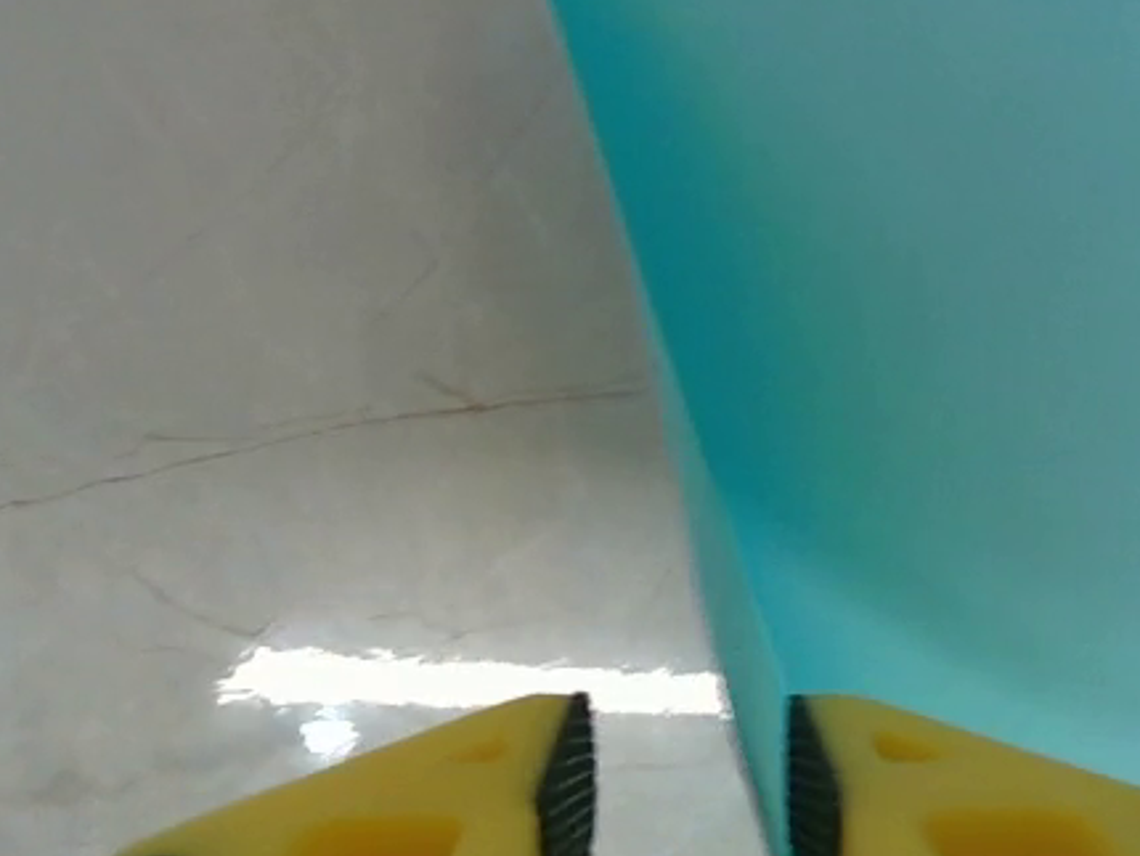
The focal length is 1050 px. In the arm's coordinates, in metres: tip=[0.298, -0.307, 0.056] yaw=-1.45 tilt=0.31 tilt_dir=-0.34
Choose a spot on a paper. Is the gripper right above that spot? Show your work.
Paper: pixel (998, 192)
Where the gripper would land: (642, 583)
Error right in the image ~ 0.042 m
Error up in the image ~ 0.048 m
Image right, in the arm's axes = (cos(yaw), sin(yaw)) = (cos(-1.45), sin(-1.45)) = (0.121, -0.993)
Image up, in the arm's axes = (-sin(yaw), cos(yaw)) = (0.993, 0.121)
Move = error right * image right + error up * image up = 0.042 * (0.121, -0.993) + 0.048 * (0.993, 0.121) = (0.053, -0.036) m
Goal = tip + move = (0.298, -0.307) + (0.053, -0.036) = (0.351, -0.343) m
Distance to move = sqrt(0.053**2 + (-0.036)**2) = 0.064 m
Lined up (within 0.02 m)? 0.064 >= 0.02, so no
